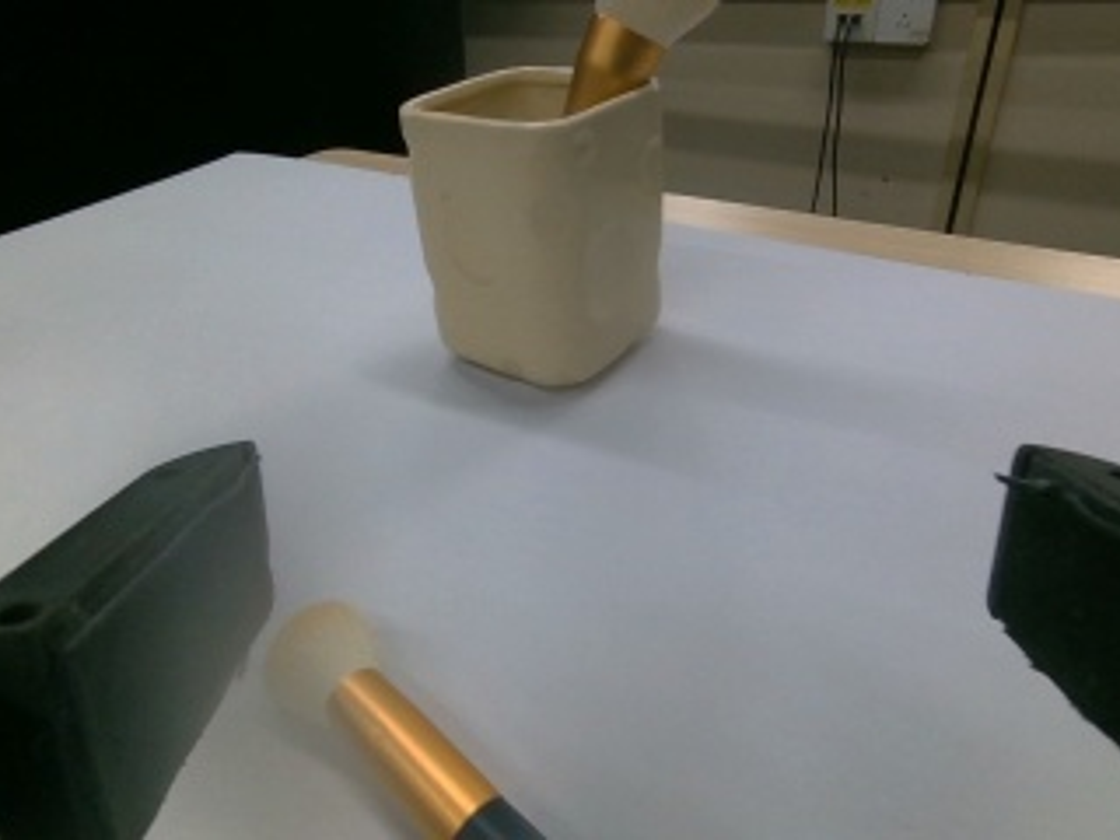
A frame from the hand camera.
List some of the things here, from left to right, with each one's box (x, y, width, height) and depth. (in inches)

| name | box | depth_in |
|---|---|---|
| makeup brush | [266, 602, 276, 238] | 7.2 |
| beige ceramic cup | [399, 66, 263, 322] | 10.5 |

